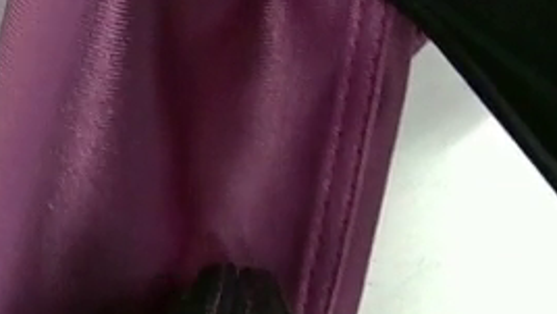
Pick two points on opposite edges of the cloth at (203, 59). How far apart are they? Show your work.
True span ≈ 7.3 cm
Endpoints: (5, 12), (402, 106)
Span in pixels = √((402 − 5)² + (106 − 12)²) = 408 px
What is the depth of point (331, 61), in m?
0.146
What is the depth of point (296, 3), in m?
0.142
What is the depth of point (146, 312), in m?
0.139
